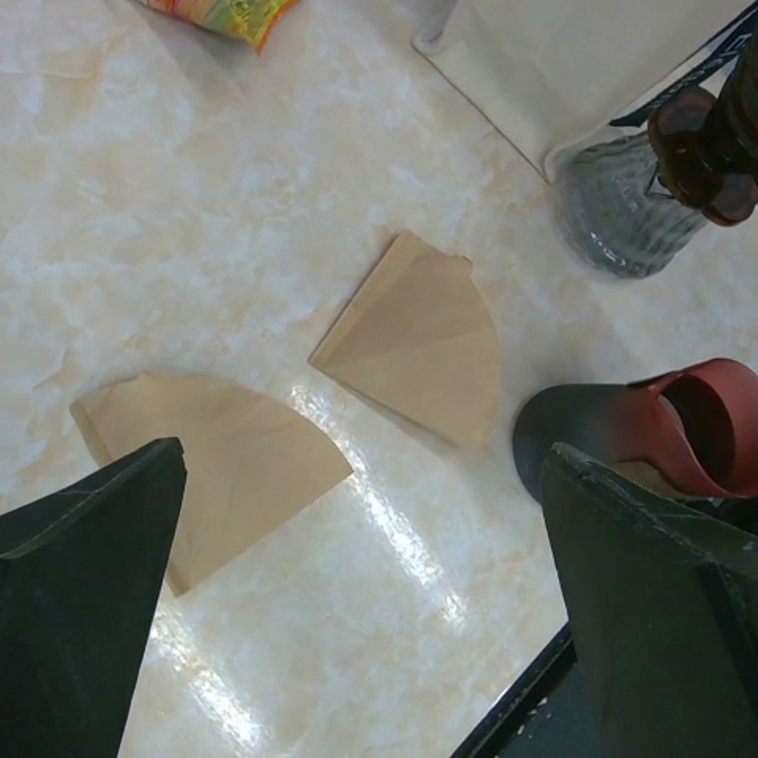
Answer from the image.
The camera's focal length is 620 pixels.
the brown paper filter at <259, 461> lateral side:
Left
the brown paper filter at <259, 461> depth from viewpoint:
33.4 cm
